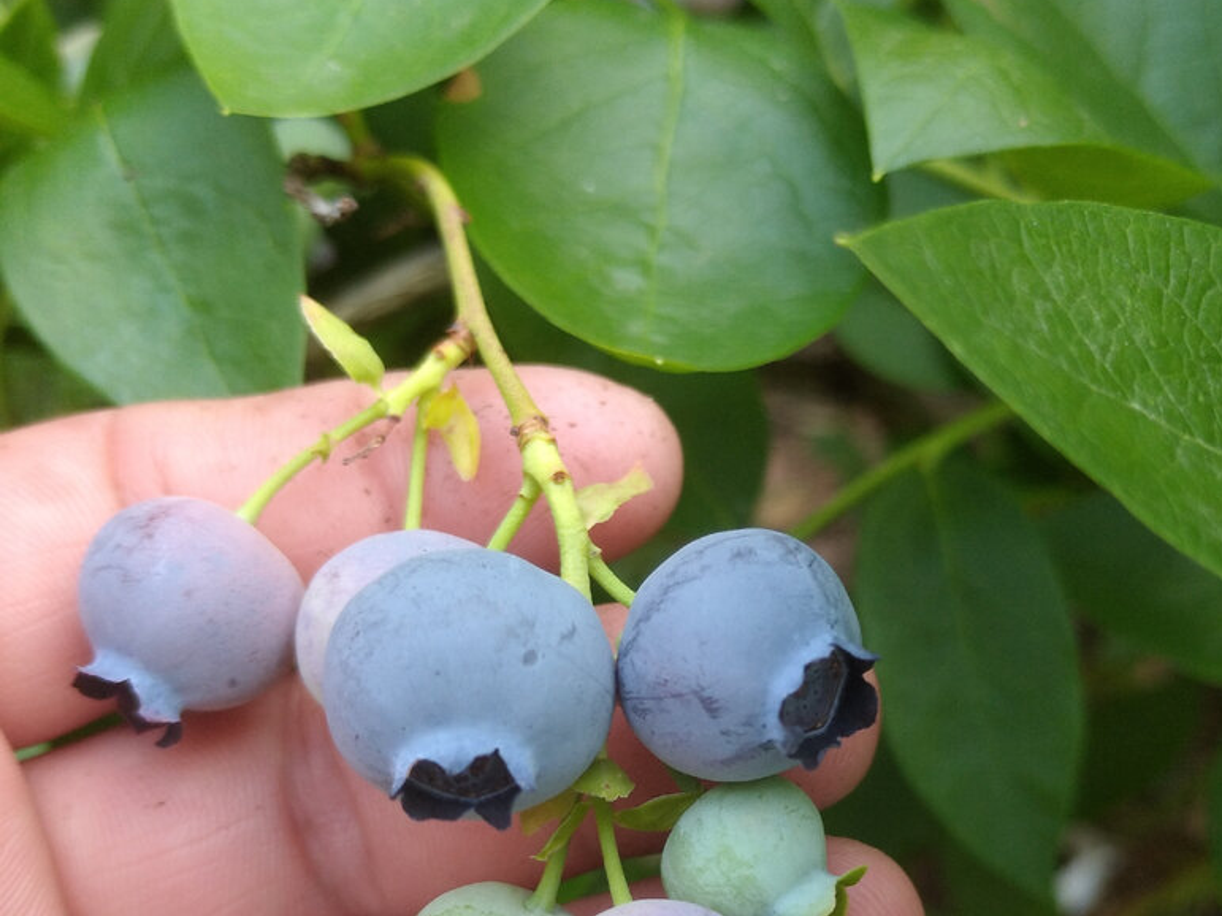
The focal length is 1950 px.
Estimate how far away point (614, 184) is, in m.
0.160
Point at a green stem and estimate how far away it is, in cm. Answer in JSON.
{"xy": [496, 362], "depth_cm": 15.0}
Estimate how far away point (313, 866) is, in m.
0.195
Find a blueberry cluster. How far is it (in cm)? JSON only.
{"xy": [514, 742], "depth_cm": 12.4}
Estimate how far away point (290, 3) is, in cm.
14.4
